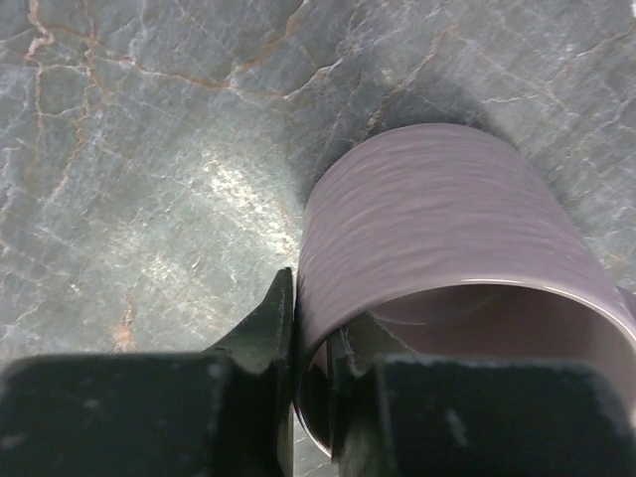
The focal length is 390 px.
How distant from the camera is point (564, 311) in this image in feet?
0.459

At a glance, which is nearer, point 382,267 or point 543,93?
point 382,267

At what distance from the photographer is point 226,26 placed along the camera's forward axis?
0.132 m

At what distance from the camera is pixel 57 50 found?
137mm

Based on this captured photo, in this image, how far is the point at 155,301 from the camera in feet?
0.665

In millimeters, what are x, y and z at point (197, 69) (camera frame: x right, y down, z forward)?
(-44, -62, 139)

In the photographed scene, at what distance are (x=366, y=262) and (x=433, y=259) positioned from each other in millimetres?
17

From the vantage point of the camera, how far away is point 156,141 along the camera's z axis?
0.507 ft

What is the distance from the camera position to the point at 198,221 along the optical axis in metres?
0.175

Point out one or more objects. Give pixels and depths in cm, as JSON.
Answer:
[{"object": "pale pink mug", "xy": [437, 220], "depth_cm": 9.8}]

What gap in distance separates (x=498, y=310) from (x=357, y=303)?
11.8 centimetres

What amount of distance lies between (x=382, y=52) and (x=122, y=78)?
9.5cm

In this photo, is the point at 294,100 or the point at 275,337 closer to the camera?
the point at 275,337

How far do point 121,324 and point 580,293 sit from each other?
8.37 inches

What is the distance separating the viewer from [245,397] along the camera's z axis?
0.104 ft

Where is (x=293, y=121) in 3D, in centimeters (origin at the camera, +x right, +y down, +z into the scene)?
(-0.9, -4.5, 14.9)

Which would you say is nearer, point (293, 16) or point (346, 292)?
point (346, 292)

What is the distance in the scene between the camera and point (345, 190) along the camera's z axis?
131 millimetres
